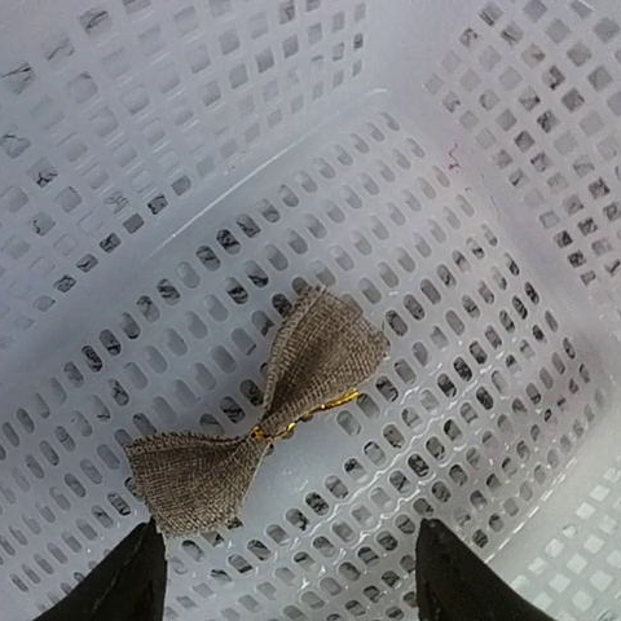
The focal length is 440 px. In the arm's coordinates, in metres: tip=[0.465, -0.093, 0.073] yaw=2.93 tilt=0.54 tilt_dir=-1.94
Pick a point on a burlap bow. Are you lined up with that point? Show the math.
Burlap bow: at (192, 478)
Going straight down, the gripper lands at: (274, 481)
Offset right in the picture ≈ -0.028 m
Offset up in the picture ≈ 0.004 m
Picture right, in the arm's axes = (cos(yaw), sin(yaw)) = (cos(2.93), sin(2.93)) = (-0.978, 0.210)
Picture up, in the arm's axes = (-sin(yaw), cos(yaw)) = (-0.210, -0.978)
Move = offset right · picture right + offset up · picture up = -0.028 · (-0.978, 0.210) + 0.004 · (-0.210, -0.978) = (0.027, -0.010) m
Goal = tip + move = (0.465, -0.093) + (0.027, -0.010) = (0.492, -0.103) m
Length of the move = √(0.027² + (-0.010)²) = 0.029 m
Lined up (within 0.02 m)? 0.029 ≥ 0.02, so no
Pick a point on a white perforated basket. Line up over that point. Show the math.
White perforated basket: at (111, 184)
Going straight down, the gripper lands at: (274, 481)
Offset right in the picture ≈ -0.049 m
Offset up in the picture ≈ 0.097 m
Picture right, in the arm's axes = (cos(yaw), sin(yaw)) = (cos(2.93), sin(2.93)) = (-0.978, 0.210)
Picture up, in the arm's axes = (-sin(yaw), cos(yaw)) = (-0.210, -0.978)
Move = offset right · picture right + offset up · picture up = -0.049 · (-0.978, 0.210) + 0.097 · (-0.210, -0.978) = (0.028, -0.105) m
Goal = tip + move = (0.465, -0.093) + (0.028, -0.105) = (0.493, -0.198) m
Length of the move = √(0.028² + (-0.105)²) = 0.109 m
Lined up before moving (within 0.02 m)? 0.109 ≥ 0.02, so no
